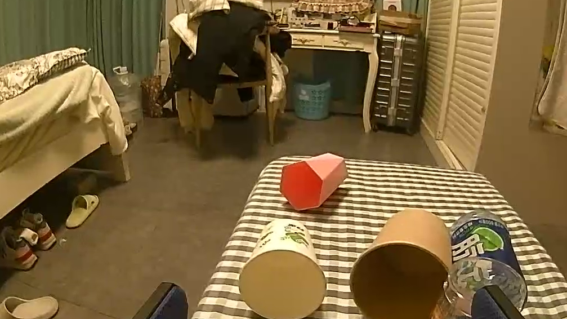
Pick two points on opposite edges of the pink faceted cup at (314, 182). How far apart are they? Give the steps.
Physical size ≈ 6.0 cm
Edge pixels: (307, 158), (321, 204)
Apparent size = √((321 − 307)² + (204 − 158)²) = 48 px
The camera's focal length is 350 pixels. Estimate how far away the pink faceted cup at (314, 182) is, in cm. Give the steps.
Depth = focal length × physical size / apparent size = 350 × 6.0 / 48 = 43.8 cm
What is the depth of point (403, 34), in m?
2.170
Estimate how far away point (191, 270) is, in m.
1.041
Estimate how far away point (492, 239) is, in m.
0.293
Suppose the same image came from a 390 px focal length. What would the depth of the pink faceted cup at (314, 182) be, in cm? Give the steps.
Depth = focal length × physical size / apparent size = 390 × 6.0 / 48 = 48.8 cm
